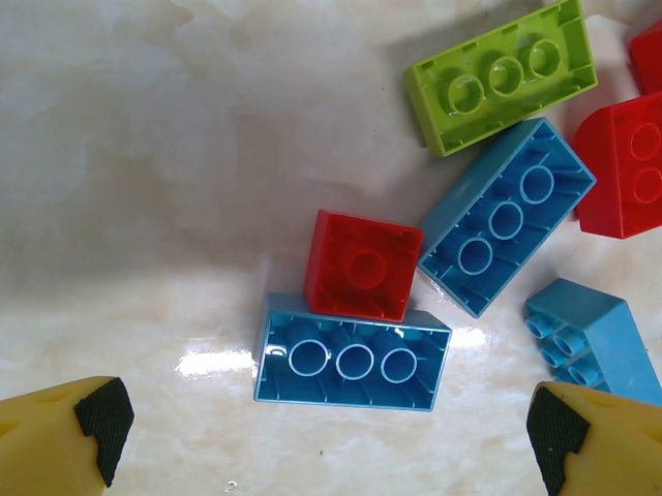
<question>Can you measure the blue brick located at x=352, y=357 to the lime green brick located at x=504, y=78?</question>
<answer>4.4 inches</answer>
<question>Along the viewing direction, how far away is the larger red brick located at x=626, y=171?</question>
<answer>5.7 inches</answer>
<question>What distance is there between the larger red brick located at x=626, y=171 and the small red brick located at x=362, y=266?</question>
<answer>4.0 inches</answer>
